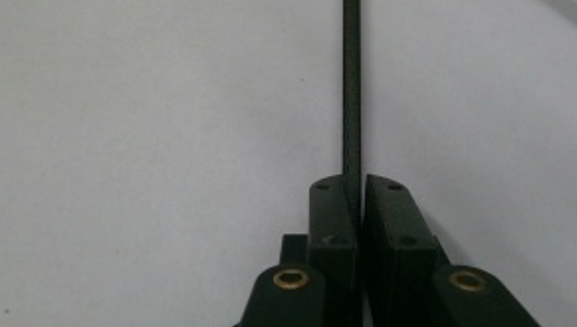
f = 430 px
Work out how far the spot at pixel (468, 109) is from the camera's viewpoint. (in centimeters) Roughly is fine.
12 centimeters
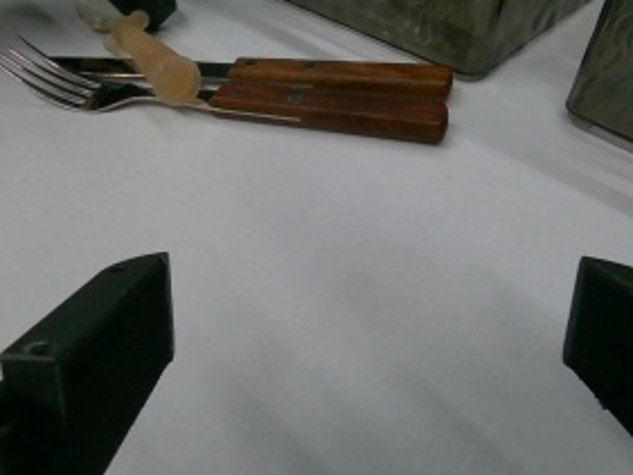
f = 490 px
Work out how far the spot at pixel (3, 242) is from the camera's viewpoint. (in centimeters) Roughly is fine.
18 centimeters
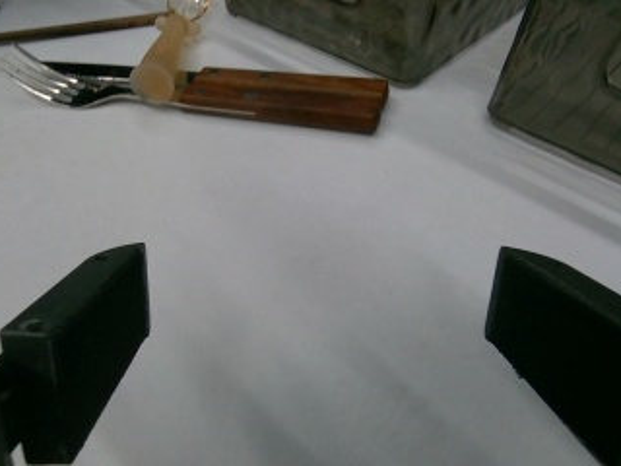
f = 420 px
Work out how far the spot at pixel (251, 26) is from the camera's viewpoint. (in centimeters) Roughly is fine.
27 centimeters
